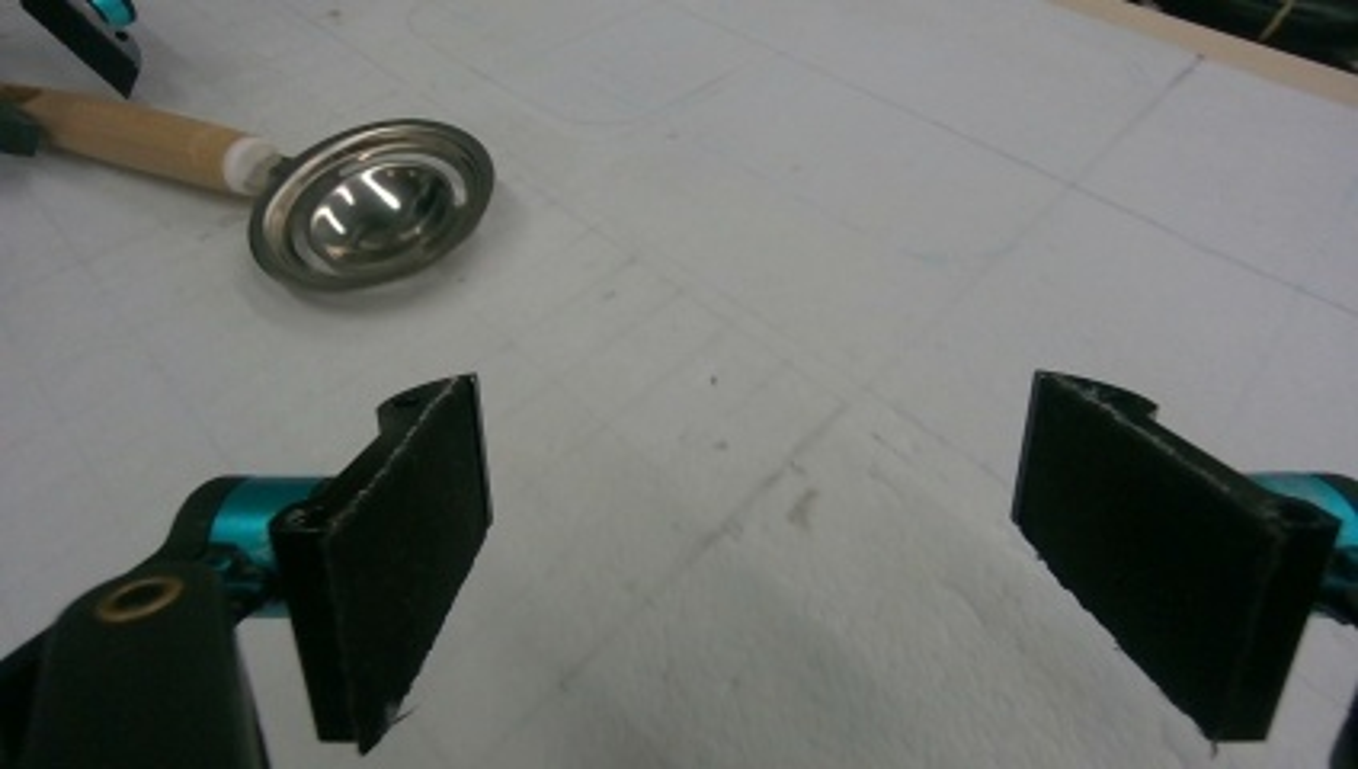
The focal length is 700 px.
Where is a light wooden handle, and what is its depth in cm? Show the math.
Pixel: (158, 142)
Opposite edges: (119, 165), (134, 106)
Size in pixels = sqrt((134 - 119)^2 + (165 - 106)^2) = 61 px
Real size: about 2.0 cm
Depth = focal length * real size / size in pixels = 700 * 2.0 / 61 = 23.0 cm
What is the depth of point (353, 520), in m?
0.068
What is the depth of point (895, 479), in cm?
16.7
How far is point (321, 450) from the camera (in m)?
0.166
